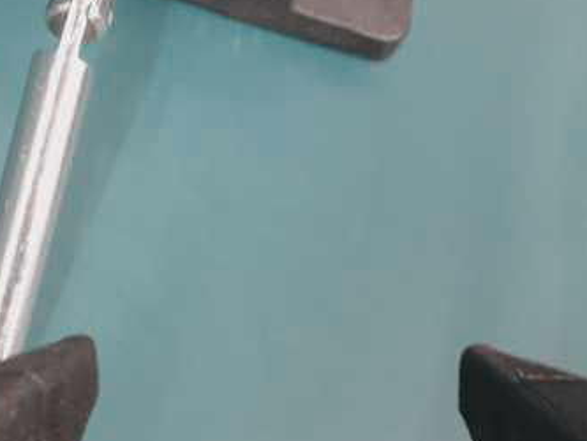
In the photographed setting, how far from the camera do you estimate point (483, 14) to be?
0.990ft

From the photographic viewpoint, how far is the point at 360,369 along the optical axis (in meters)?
0.244

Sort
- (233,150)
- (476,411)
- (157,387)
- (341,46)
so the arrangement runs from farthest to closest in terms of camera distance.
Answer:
(341,46) → (233,150) → (157,387) → (476,411)

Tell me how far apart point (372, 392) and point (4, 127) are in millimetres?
96

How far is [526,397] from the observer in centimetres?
13.7

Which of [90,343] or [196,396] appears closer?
[90,343]

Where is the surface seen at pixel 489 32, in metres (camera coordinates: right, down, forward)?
(0.051, -0.049, 0.300)

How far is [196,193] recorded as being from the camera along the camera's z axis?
0.807ft

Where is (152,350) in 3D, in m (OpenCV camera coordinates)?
(-0.029, 0.026, 0.227)

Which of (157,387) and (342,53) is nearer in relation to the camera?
(157,387)

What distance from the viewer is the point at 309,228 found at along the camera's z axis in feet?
0.833

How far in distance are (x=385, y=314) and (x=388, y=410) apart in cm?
2.2

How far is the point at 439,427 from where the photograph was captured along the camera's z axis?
9.68 inches

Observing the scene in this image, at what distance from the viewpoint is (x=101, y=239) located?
0.763 ft

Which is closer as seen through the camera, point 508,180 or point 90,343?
point 90,343

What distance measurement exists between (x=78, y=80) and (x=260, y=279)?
6.3 centimetres

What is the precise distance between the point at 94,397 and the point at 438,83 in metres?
0.150

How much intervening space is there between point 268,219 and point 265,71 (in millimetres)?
38

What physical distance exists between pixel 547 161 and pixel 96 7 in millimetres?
134

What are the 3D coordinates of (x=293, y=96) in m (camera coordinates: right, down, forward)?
(0.000, -0.029, 0.267)

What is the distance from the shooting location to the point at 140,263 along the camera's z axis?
234mm

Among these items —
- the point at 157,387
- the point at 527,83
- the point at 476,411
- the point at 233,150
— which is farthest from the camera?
the point at 527,83

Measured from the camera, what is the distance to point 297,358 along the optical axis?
0.239 metres
